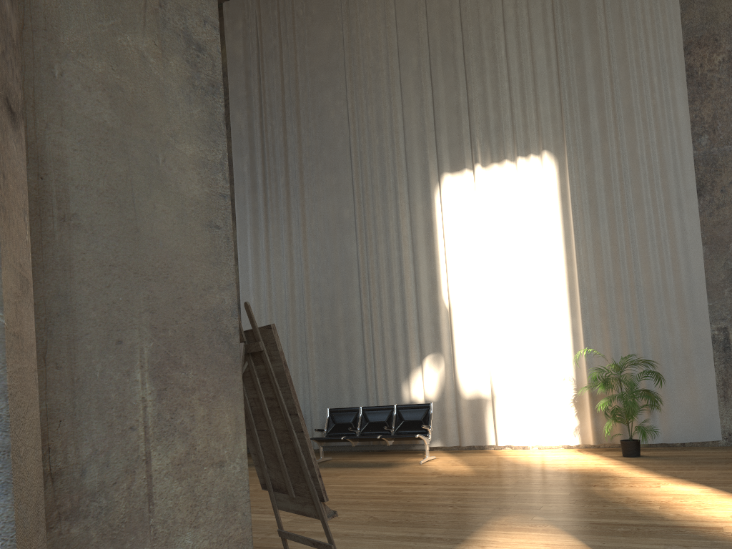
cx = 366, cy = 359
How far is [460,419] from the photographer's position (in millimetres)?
9874

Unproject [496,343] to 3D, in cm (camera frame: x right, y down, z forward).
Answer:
(201, -25, 969)

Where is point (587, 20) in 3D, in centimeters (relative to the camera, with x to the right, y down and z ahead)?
(319, -489, 907)

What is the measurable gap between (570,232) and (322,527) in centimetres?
608

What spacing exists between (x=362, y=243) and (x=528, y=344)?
330 centimetres

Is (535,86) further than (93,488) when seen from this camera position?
Yes

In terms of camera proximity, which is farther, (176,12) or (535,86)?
(535,86)

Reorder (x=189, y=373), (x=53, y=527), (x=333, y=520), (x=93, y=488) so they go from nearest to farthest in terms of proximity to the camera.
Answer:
(x=53, y=527), (x=93, y=488), (x=189, y=373), (x=333, y=520)

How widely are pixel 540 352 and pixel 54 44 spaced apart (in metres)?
8.17

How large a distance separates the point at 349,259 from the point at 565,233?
359 cm

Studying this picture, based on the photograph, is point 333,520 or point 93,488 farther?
point 333,520

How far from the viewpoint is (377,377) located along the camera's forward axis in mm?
10556

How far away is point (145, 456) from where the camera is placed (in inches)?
92.3

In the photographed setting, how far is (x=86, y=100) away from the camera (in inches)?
87.9

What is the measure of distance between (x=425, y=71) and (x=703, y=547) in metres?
8.62

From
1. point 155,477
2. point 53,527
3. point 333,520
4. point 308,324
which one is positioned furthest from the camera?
point 308,324

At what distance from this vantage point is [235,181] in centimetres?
1196

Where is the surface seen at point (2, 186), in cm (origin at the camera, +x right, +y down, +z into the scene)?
(-67, -32, 116)

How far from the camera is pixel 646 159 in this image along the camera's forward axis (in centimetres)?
873

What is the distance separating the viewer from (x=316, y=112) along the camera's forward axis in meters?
11.2

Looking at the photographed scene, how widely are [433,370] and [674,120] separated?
4.91 metres

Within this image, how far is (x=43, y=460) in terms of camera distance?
6.48 ft

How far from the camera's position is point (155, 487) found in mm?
2375
